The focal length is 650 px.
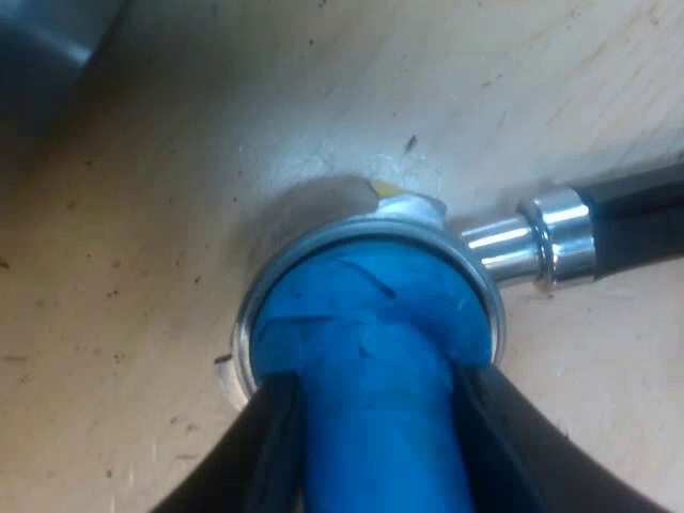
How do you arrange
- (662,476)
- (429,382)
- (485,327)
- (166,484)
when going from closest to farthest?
(429,382)
(485,327)
(166,484)
(662,476)

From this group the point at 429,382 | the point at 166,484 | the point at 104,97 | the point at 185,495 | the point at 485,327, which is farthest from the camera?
the point at 166,484

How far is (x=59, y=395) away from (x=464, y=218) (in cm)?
11.8

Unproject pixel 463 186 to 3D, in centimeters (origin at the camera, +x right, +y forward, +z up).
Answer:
(3.1, 17.7, 2.4)

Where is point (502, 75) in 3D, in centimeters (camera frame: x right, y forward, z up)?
(4.0, 17.3, 5.2)

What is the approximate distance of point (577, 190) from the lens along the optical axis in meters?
0.169

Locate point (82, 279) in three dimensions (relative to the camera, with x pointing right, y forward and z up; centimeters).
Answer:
(-6.8, 16.6, -0.2)

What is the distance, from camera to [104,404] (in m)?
0.173

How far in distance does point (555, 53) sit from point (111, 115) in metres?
0.115

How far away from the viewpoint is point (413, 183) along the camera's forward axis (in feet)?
0.572

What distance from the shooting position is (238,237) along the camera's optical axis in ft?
0.558

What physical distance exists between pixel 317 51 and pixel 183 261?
0.209ft

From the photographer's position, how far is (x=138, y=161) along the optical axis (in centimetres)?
16.3

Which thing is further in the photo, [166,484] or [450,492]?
[166,484]

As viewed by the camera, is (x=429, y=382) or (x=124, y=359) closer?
(x=429, y=382)

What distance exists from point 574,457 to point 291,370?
0.050 m

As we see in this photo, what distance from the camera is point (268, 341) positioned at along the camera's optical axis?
0.124 metres

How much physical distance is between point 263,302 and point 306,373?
2.7 centimetres

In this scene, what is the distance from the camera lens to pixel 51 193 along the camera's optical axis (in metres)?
0.161

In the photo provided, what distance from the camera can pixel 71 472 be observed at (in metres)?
0.175

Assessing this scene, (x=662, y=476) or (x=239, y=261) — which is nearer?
(x=239, y=261)

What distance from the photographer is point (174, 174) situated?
0.541 feet

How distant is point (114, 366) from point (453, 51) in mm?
121
